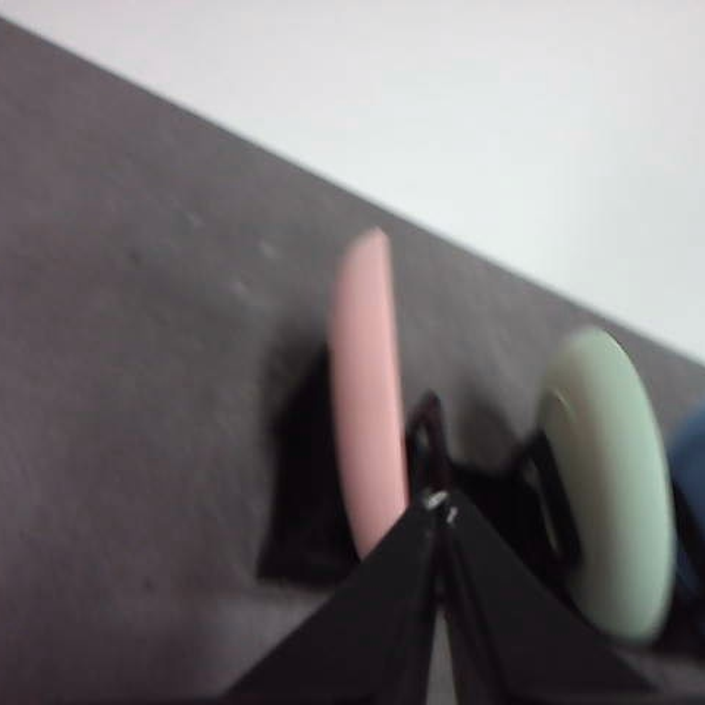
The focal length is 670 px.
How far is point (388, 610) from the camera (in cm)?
8.2
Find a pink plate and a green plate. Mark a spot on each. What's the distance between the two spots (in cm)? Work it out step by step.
Pink plate: pixel (367, 389), depth ≈ 27.8 cm
Green plate: pixel (611, 478), depth ≈ 35.0 cm
Offset across the image ≈ 13.0 cm
Depth offset = 35.0 − 27.8 = 7.2 cm
Total distance = √(offset across the image² + depth offset²) = √(13.0² + 7.2²) = 14.9 cm
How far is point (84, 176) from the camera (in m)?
0.518
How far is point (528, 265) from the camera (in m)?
0.861
